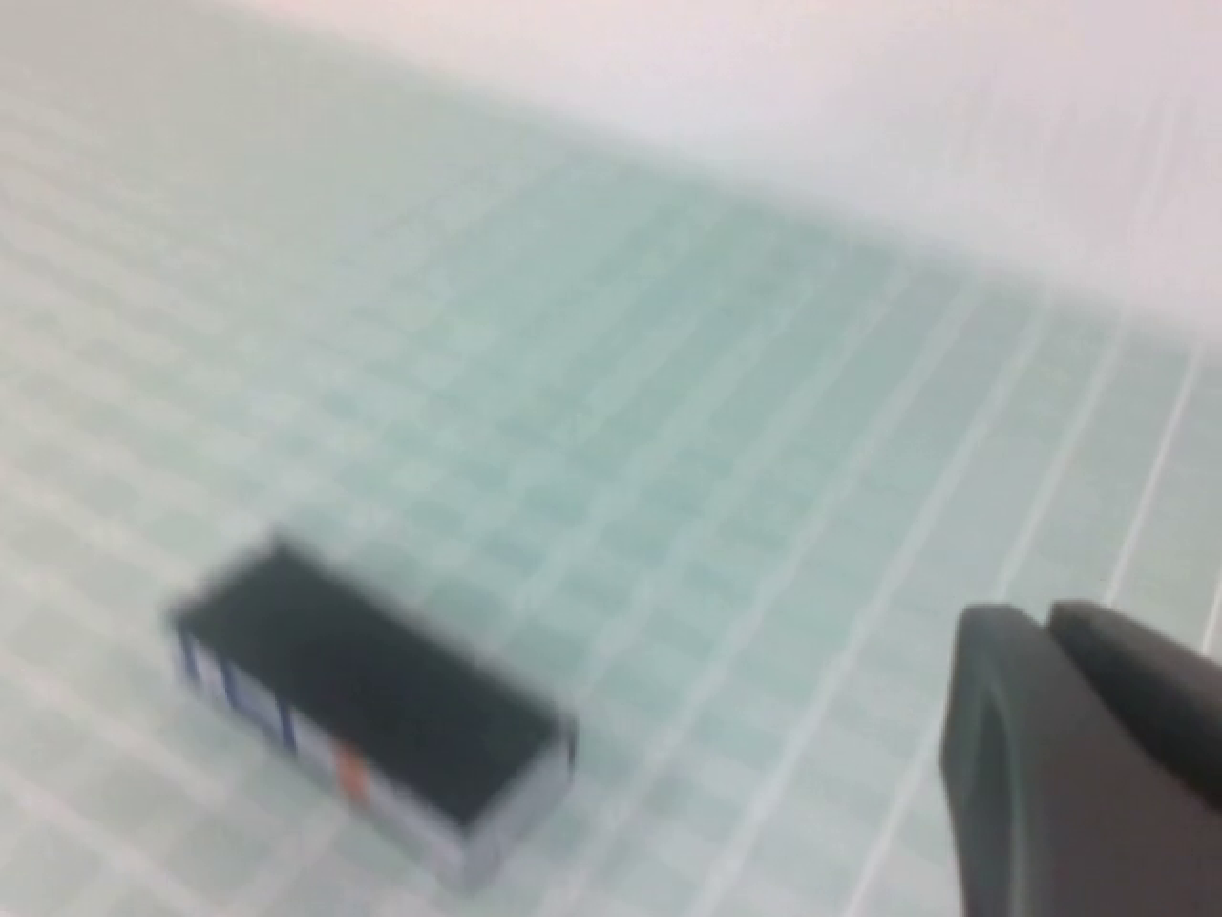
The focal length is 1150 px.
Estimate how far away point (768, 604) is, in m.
0.60
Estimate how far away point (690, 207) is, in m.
0.91
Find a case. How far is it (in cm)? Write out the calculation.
Location: (363, 711)
Edge pixels: (220, 578), (536, 822)
Size in the image = sqrt((536 - 220)^2 + (822 - 578)^2) = 399 px
Physical size: about 18.5 cm
Distance = focal length * physical size / size in the image = 1150 * 18.5 / 399 = 53.3 cm
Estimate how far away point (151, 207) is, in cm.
85.6
